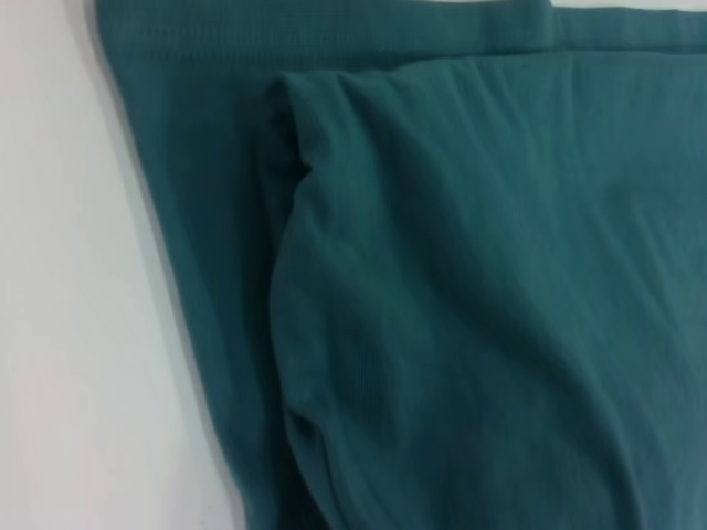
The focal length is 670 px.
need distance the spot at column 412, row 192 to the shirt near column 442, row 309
0.035 m
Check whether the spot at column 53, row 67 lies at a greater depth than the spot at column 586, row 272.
no
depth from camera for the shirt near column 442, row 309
0.194 m
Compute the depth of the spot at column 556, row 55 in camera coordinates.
0.272 m
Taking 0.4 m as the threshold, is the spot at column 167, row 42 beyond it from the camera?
no
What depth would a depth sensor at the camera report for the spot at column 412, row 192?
0.193 m
